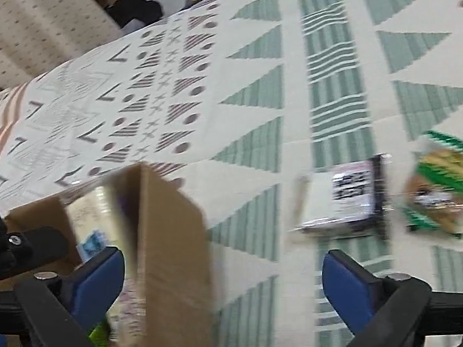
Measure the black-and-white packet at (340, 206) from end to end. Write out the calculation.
True size ≈ 5.2 cm
Opposite edges: (340, 164), (340, 235)
Size in pixels = 235 − 164 = 71 px
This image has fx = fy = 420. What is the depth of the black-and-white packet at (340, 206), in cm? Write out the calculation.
Depth = focal length × true size ÷ size in pixels = 420 × 5.2 ÷ 71 = 30.8 cm
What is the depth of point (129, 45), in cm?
67.0
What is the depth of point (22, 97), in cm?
75.5
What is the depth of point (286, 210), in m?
0.331
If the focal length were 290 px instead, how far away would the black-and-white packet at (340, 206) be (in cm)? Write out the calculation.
Depth = focal length × true size ÷ size in pixels = 290 × 5.2 ÷ 71 = 21.2 cm
